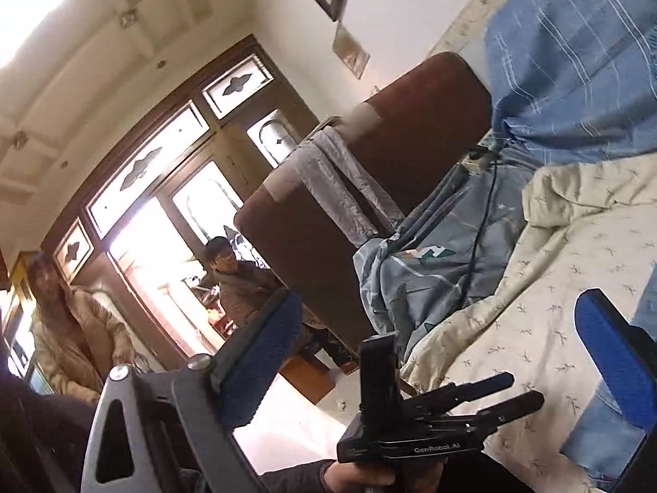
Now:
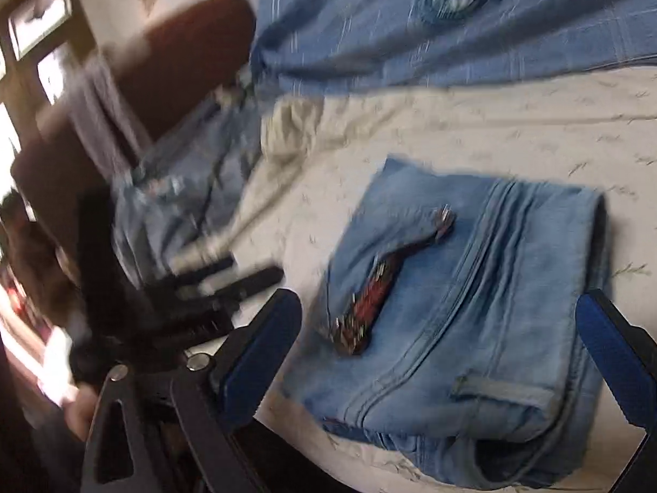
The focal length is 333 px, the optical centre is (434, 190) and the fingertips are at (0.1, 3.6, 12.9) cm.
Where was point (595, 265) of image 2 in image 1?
out of view
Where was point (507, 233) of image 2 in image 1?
out of view
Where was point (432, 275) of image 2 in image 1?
out of view
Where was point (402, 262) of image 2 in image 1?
out of view
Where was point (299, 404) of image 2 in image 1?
[577, 463]
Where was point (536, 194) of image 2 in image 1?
out of view
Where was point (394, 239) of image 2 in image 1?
out of view
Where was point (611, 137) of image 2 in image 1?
out of view
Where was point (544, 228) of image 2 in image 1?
out of view
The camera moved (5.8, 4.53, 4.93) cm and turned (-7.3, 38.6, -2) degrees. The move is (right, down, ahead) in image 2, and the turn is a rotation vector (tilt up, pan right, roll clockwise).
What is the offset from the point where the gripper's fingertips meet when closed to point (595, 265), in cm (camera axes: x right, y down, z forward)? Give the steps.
Same point in image 1: out of view, so can't triangulate
Estimated depth: about 18.6 cm
Right of the camera: about 10.0 cm
Down from the camera: about 4.6 cm
Offset = (right, down, depth) - fingertips = (10.0, 4.6, 18.6) - (0.1, 3.6, 12.9) = (9.9, 1.0, 5.7) cm
Between the fingers? no
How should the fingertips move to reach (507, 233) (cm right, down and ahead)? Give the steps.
Same point in image 1: out of view, so can't triangulate
Estimated depth: about 19.5 cm
Right of the camera = (x - centre x) * depth / focal length = (507 - 434) * 19.5 / 333 = 4.3 cm
Down from the camera = (y - centre y) * depth / focal length = (233 - 190) * 19.5 / 333 = 2.5 cm
Offset = (right, down, depth) - fingertips = (4.3, 2.5, 19.5) - (0.1, 3.6, 12.9) = (4.2, -1.1, 6.6) cm
Between the fingers? no
